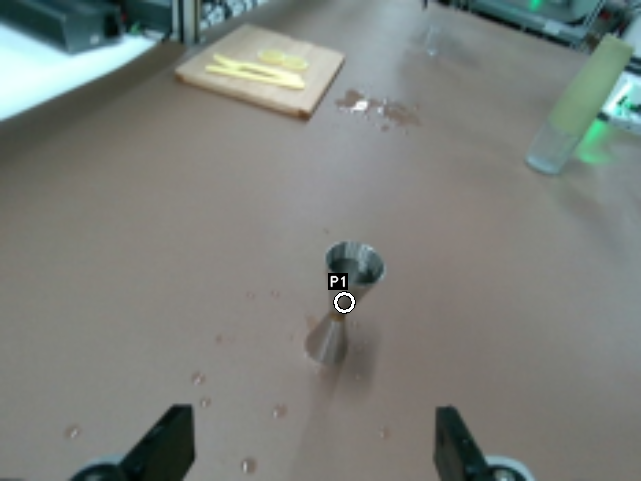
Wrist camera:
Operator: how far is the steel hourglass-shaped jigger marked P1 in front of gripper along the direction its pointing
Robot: 17 cm
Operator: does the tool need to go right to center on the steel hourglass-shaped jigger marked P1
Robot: Yep
